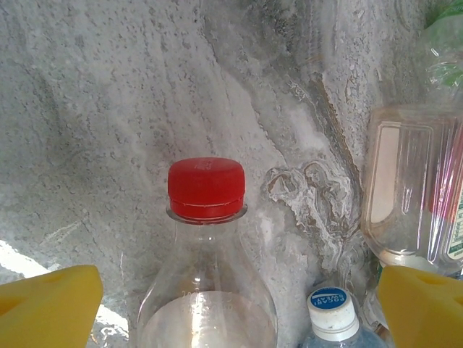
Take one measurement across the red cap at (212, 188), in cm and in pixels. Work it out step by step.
True size ≈ 2.9 cm
Opposite edges: (168, 188), (244, 188)
Apparent size = 244 − 168 = 76 px
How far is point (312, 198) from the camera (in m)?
0.185
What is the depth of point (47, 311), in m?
0.069
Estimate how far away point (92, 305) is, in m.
0.089
